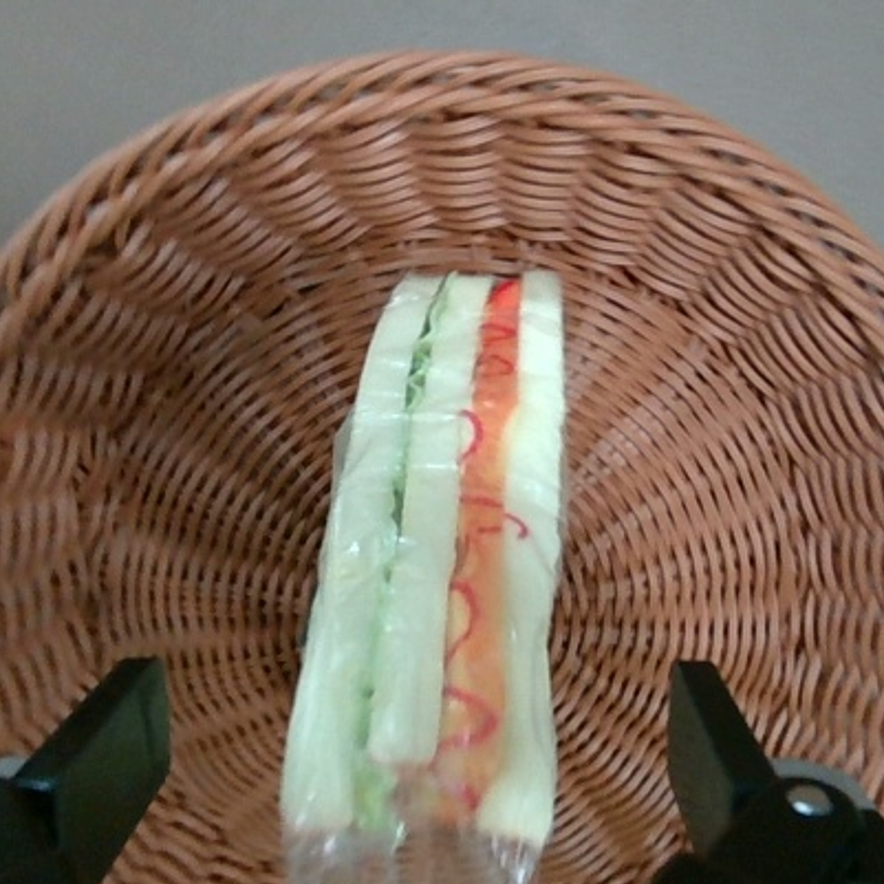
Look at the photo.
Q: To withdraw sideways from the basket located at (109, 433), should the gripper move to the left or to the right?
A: right
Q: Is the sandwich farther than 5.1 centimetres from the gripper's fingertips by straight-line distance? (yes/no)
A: no
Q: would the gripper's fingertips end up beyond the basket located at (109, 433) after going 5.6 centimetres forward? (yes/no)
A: no
